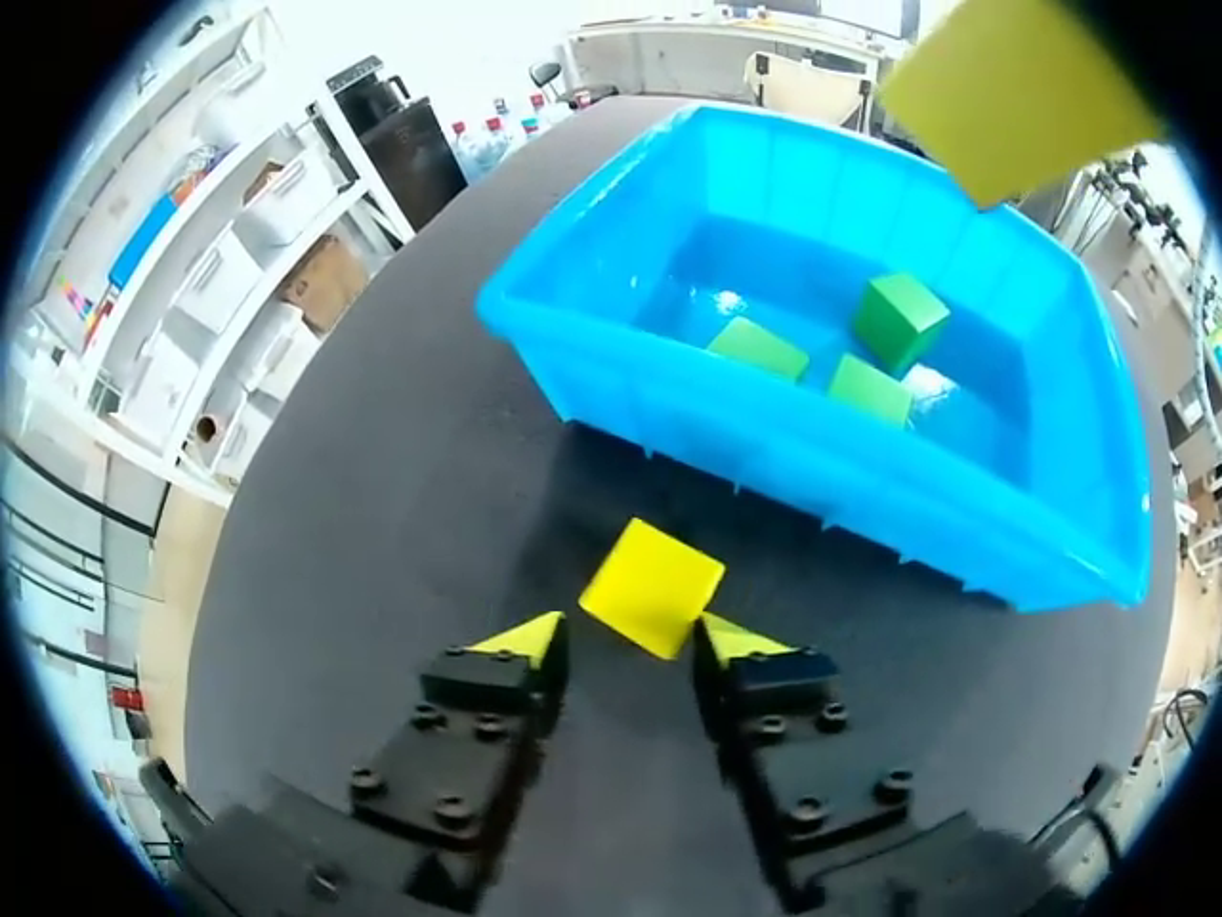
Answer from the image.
Operator: If the photo were read like a map with north at the top, which of the yellow cube at (655, 583) or the green cube at (749, 342) would be further north?
A: the yellow cube
B: the green cube
Robot: B
Operator: If the yellow cube at (655, 583) and the stray cube at (863, 386) traded places in a tray, with the yellow cube at (655, 583) moving to where the stray cube at (863, 386) is, which way in the image would the yellow cube at (655, 583) move, right or left?
A: left
B: right
Robot: B
Operator: Counting objects from the left edge of the photo, would the stray cube at (863, 386) be counted before the yellow cube at (655, 583)?
A: yes
B: no
Robot: B
